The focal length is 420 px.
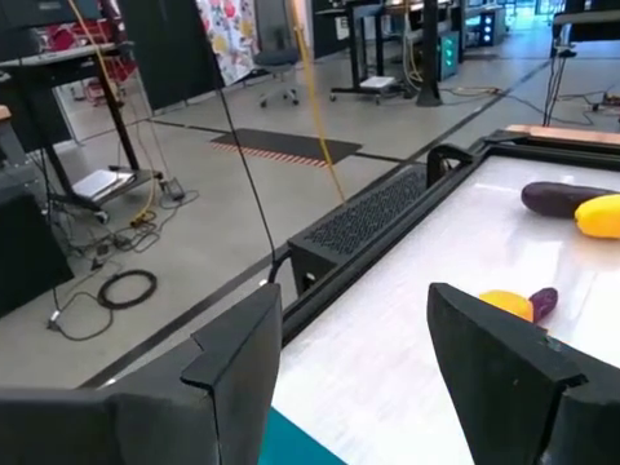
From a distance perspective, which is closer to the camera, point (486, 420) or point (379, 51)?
point (486, 420)

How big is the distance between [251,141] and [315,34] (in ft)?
9.547

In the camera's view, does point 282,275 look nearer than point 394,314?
No

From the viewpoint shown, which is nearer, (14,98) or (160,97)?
(14,98)

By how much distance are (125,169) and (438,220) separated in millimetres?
2995

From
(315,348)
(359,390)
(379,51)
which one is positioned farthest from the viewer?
(379,51)

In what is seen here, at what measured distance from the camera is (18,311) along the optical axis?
79.60 inches

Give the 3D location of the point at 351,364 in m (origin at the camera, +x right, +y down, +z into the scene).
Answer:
(0.037, 0.116, 0.366)

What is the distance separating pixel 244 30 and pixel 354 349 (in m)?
5.847

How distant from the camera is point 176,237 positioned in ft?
8.054

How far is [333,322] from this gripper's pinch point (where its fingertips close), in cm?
31.6

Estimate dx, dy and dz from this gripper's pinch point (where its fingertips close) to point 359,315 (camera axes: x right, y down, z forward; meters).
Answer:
(0.038, 0.064, 0.310)

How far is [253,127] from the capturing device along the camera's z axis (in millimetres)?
4173

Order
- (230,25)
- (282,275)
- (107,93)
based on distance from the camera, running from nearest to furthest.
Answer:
(282,275), (107,93), (230,25)

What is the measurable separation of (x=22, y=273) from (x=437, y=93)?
367.0cm

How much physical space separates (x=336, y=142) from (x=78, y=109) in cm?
346.8

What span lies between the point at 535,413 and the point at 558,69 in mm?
1550

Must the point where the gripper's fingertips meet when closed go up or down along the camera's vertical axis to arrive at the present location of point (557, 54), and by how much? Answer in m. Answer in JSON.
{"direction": "up", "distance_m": 0.541}

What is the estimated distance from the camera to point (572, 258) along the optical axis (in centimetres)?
44.9

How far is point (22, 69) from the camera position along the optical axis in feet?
7.846

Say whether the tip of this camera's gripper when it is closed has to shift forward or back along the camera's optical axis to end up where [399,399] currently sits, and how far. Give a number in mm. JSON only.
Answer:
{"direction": "forward", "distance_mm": 219}

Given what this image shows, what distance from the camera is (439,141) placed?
3.221 m

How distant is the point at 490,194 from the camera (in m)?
0.599

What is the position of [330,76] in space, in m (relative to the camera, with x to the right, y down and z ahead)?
(0.259, -1.988, 5.361)

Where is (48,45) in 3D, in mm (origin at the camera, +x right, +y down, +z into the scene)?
(-1937, -1383, 3119)

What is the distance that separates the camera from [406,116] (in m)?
3.842

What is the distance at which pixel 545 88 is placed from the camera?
155.85 inches
